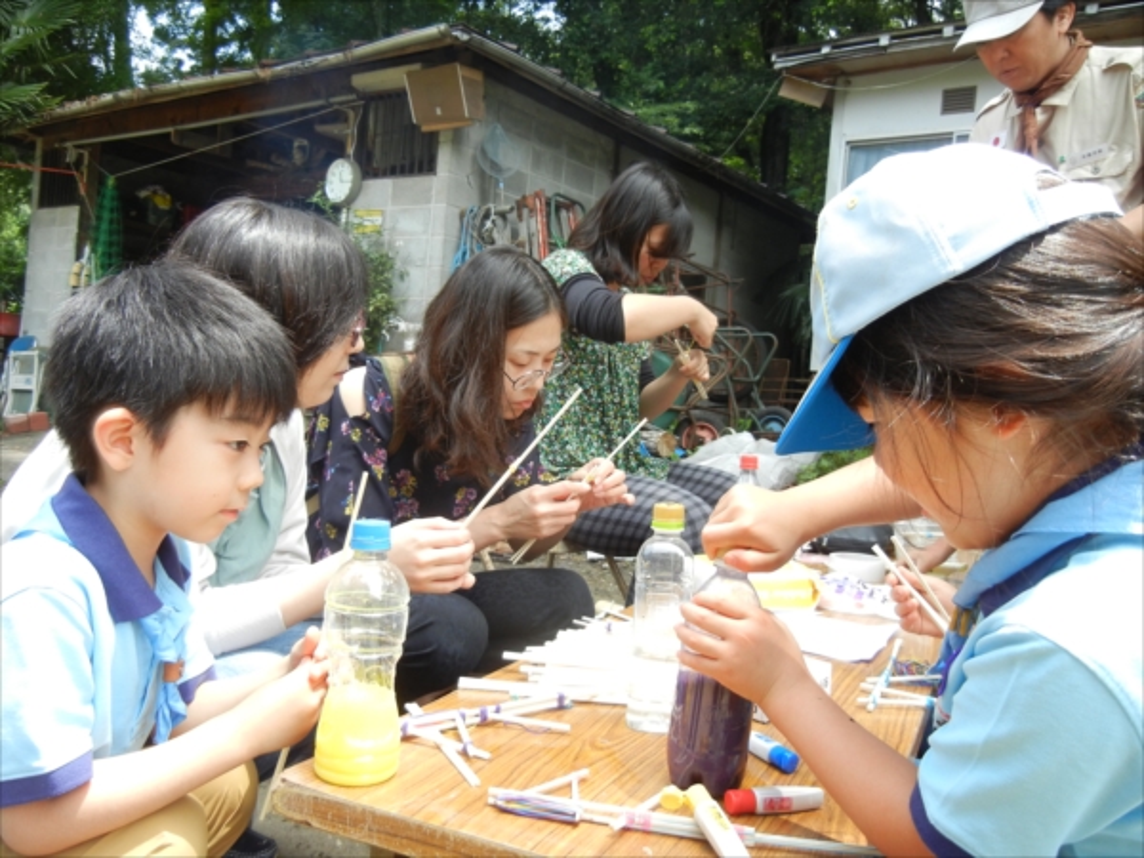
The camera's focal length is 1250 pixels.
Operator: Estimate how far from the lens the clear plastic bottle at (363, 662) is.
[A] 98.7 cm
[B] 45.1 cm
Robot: A
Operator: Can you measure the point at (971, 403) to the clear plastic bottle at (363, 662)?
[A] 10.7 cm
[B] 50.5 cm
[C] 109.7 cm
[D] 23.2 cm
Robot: B
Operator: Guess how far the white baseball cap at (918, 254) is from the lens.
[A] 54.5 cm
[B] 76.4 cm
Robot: B
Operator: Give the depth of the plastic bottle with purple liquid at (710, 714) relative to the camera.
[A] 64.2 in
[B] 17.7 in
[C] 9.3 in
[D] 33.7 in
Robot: D
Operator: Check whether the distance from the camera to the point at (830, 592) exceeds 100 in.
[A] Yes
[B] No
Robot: B
